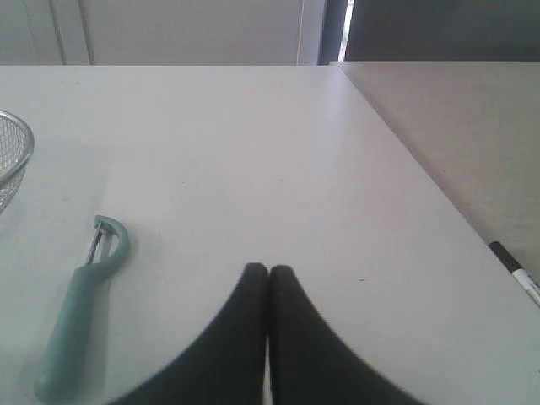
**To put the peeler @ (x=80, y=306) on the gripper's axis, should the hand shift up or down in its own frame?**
In the gripper's frame, pointing straight at the peeler @ (x=80, y=306) requires the gripper to move down.

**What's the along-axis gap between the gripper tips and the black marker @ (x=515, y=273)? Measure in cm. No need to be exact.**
That'd be 18 centimetres.

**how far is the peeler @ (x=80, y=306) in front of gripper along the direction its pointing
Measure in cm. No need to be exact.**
Looks like 13 centimetres.

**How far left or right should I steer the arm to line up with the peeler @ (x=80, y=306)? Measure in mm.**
121 millimetres left, roughly.

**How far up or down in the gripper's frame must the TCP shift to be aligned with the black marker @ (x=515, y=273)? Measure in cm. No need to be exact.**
The up/down move of the end effector in its own frame that lines it up with the black marker @ (x=515, y=273) is 10 centimetres down.

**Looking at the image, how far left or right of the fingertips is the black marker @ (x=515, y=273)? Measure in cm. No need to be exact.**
19 centimetres right to line up with the black marker @ (x=515, y=273).

